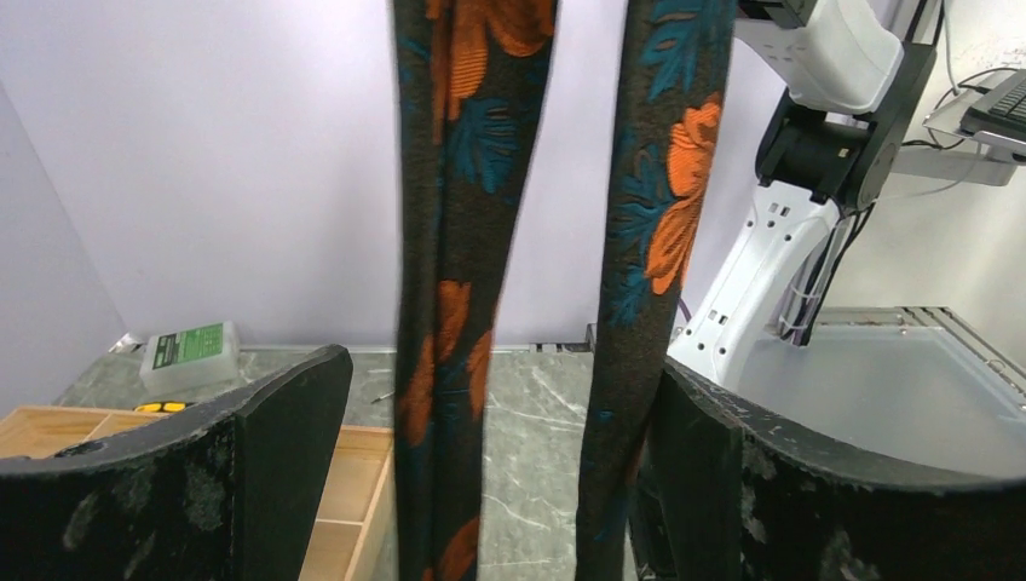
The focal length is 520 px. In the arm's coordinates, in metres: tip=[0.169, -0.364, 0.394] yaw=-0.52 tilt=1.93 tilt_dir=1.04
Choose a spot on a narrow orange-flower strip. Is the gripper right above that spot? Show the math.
Narrow orange-flower strip: at (692, 133)
Spot straight below the gripper: below the image
Error right in the image ≈ 0.040 m
Error up in the image ≈ -0.026 m, after correcting for the viewing angle (in raw pixels, the point is above the landing spot)
Image right, in the arm's axes = (cos(yaw), sin(yaw)) = (cos(-0.52), sin(-0.52)) = (0.868, -0.497)
Image up, in the arm's axes = (-sin(yaw), cos(yaw)) = (0.497, 0.868)
Move = error right * image right + error up * image up = 0.040 * (0.868, -0.497) + (-0.026) * (0.497, 0.868) = (0.022, -0.042) m
New position = tip + move = (0.169, -0.364) + (0.022, -0.042) = (0.191, -0.406) m
Length of the move = sqrt(0.022^2 + (-0.042)^2) = 0.047 m
Lined up (within 0.02 m)? 0.047 >= 0.02, so no
